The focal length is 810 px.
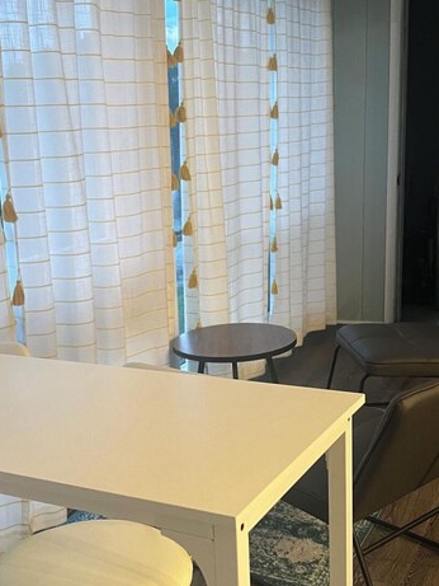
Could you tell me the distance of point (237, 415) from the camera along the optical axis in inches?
50.5

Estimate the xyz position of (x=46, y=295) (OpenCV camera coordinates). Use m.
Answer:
(-0.60, 0.01, 2.78)

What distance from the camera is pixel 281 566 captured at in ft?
8.54

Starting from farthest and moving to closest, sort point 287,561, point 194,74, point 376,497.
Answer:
1. point 194,74
2. point 287,561
3. point 376,497

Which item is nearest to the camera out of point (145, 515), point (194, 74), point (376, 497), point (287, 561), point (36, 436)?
point (145, 515)

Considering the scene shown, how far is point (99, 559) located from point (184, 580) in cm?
17

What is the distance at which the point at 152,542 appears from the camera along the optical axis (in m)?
1.52

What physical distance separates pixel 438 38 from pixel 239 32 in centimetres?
256

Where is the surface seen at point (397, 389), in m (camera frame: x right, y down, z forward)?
(0.93, 0.51, 4.27)

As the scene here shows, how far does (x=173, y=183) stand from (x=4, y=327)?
1.46 meters

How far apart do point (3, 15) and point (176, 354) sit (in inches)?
52.2

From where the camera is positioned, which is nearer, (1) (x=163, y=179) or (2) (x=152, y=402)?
(2) (x=152, y=402)

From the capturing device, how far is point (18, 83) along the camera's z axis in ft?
8.68

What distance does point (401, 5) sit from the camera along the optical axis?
5.39 m

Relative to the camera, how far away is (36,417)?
4.22 feet

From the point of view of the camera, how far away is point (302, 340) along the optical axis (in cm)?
524

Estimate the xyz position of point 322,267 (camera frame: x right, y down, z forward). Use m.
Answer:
(0.68, -0.17, 5.46)

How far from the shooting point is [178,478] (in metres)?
1.04

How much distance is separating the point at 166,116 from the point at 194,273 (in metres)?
0.77

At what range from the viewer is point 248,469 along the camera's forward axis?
3.48ft

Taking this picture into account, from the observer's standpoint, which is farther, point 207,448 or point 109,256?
point 109,256

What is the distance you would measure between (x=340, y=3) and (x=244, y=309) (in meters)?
2.36

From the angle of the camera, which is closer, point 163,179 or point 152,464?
point 152,464
